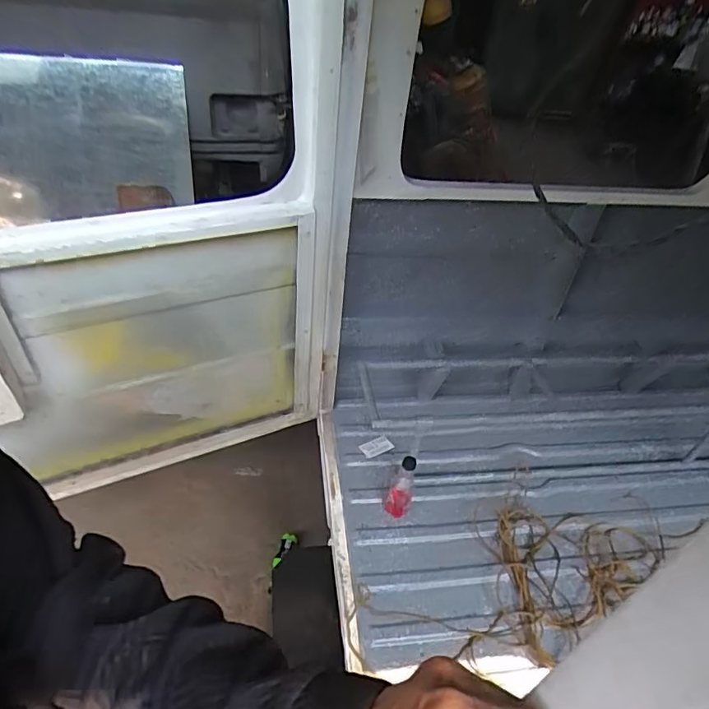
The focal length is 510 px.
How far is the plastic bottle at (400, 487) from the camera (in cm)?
120.6
